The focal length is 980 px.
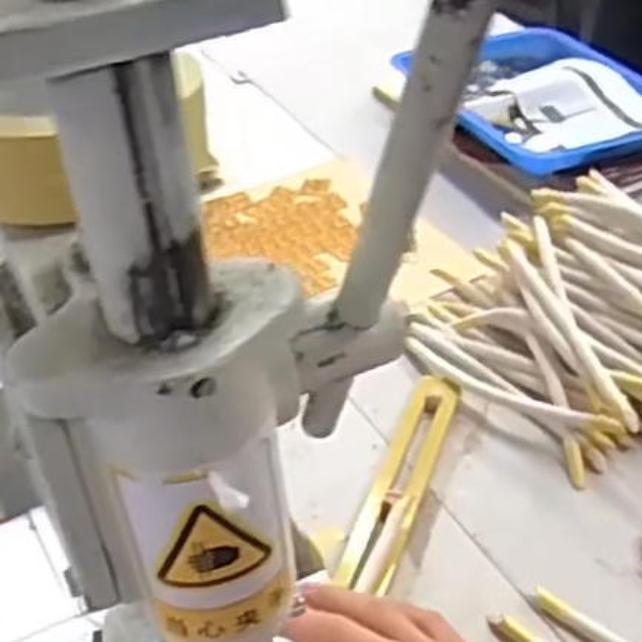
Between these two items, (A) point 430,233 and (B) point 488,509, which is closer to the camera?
(B) point 488,509

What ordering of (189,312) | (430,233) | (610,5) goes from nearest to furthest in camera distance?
1. (189,312)
2. (430,233)
3. (610,5)

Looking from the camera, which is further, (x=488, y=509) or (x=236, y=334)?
(x=488, y=509)

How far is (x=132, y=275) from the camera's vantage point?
10.40 inches

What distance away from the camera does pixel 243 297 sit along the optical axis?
0.29 metres

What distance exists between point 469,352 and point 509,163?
1.051ft

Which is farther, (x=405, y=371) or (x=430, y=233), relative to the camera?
(x=430, y=233)

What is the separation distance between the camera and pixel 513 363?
64.1cm

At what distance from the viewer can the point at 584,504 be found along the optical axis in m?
0.57

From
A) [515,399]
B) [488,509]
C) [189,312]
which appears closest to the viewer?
[189,312]

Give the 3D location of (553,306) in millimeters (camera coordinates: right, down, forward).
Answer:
(152, -10, 636)

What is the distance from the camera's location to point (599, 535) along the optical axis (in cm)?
55.1

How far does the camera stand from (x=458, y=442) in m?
0.61

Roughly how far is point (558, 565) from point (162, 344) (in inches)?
13.46

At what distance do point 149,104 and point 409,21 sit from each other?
41.28 inches

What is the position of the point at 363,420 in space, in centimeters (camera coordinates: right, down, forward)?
(2.8, 6.5, 63.4)

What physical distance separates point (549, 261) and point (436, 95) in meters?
0.42

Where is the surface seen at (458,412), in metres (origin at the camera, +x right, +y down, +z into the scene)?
(0.090, 0.060, 0.630)

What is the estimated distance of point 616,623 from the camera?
50.0cm

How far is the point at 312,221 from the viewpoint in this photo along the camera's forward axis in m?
0.93

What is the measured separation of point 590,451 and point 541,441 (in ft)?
0.10

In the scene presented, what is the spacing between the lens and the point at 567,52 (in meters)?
1.05

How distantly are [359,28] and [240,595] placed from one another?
3.304 ft
